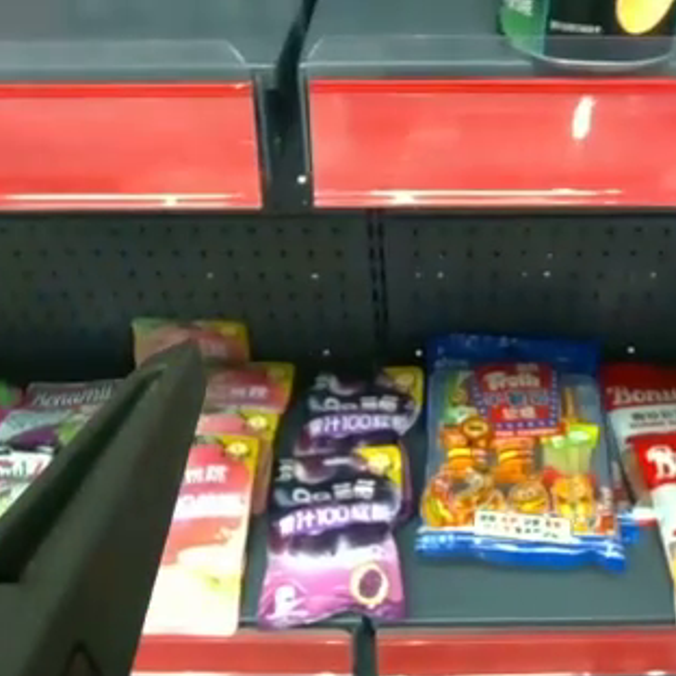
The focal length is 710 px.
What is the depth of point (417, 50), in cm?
23.7
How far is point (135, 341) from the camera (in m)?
0.70
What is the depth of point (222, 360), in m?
0.70
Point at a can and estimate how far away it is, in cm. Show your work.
Pixel: (588, 33)
Edge pixels: (503, 33), (674, 33)
Apparent size = 674 - 503 = 171 px
Actual size ≈ 5.6 cm
Depth = focal length · actual size / apparent size = 710 · 5.6 / 171 = 23.3 cm
